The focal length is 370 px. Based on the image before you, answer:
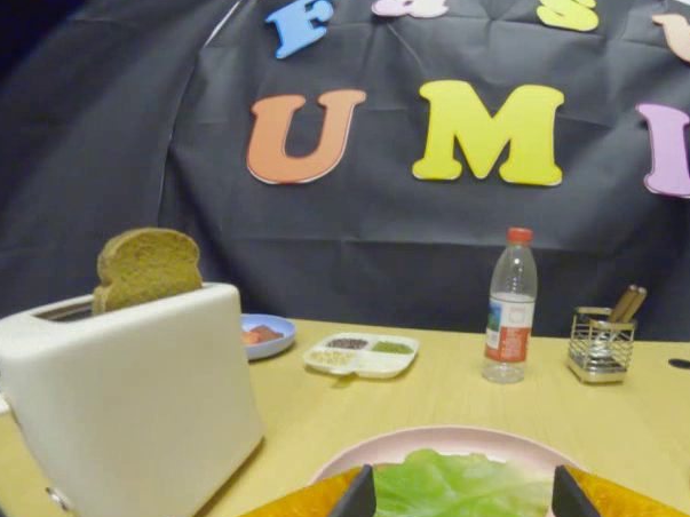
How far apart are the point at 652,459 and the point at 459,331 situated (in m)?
0.611

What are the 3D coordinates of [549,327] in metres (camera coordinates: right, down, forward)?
(0.470, 0.180, 0.745)

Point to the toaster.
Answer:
(126,407)

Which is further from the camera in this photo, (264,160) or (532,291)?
(264,160)

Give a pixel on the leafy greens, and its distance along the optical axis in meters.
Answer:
[451, 514], 0.153 meters

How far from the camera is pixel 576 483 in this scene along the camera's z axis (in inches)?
3.52

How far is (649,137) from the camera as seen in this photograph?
653 millimetres

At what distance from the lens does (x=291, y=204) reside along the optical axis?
3.039 feet

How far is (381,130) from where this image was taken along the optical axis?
0.877m

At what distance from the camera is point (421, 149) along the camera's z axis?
2.778 ft

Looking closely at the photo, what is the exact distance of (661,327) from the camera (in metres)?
0.655

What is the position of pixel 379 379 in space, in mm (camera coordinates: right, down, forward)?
(40, 183, 471)

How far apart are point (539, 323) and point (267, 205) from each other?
75.7 cm

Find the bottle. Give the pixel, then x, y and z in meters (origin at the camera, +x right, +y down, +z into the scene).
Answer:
[510,307], at (0.210, 0.070, 0.432)

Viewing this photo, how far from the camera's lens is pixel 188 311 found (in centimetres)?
23.7

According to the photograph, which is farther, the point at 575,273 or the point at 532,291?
the point at 575,273

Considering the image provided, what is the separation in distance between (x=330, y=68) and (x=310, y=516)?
1.109 m

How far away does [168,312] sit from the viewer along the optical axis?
0.712ft

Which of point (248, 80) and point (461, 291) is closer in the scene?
point (461, 291)

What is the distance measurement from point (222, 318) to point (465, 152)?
73.7 centimetres
